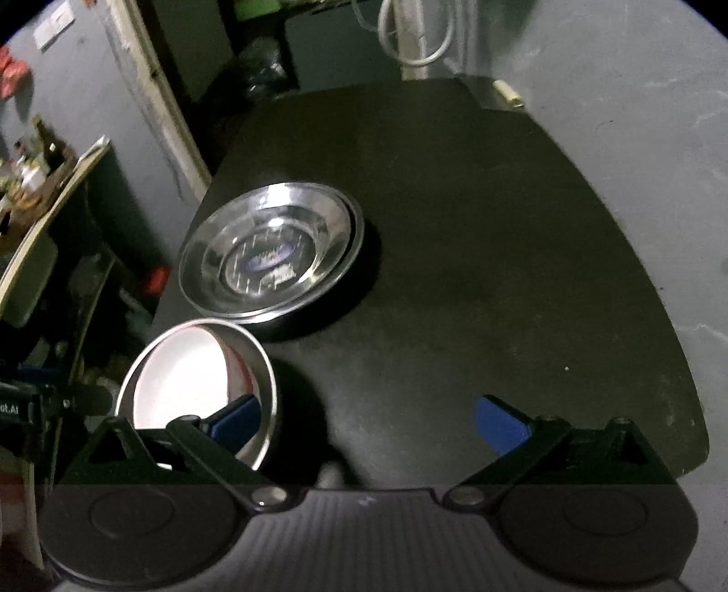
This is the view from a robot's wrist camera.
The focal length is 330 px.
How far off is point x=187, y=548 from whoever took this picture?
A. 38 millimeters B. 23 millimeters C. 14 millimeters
A
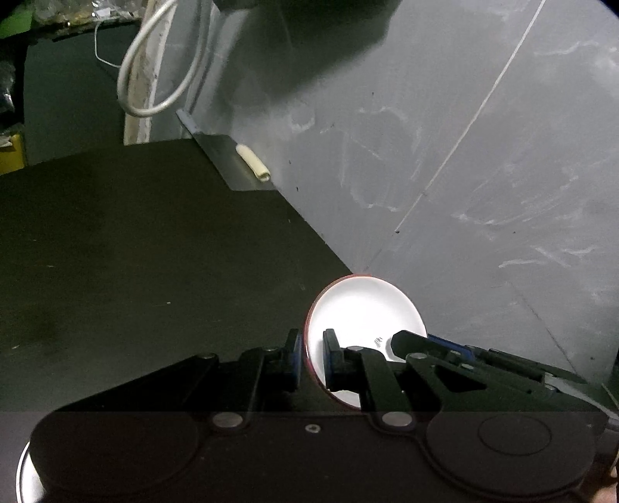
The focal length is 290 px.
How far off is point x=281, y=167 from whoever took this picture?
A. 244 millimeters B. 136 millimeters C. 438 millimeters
C
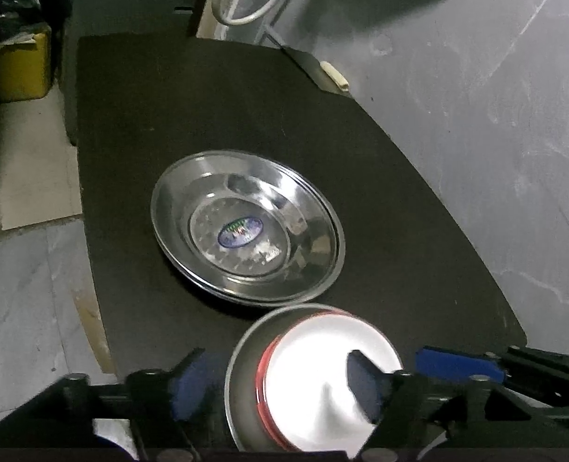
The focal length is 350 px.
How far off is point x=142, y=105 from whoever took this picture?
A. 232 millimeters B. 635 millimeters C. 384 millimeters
C
